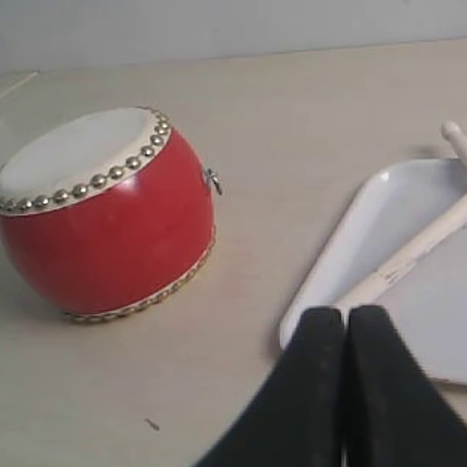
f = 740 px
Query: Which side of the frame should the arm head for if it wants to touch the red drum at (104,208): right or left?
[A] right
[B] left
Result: [B] left
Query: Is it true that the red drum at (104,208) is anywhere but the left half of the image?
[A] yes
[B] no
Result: [B] no
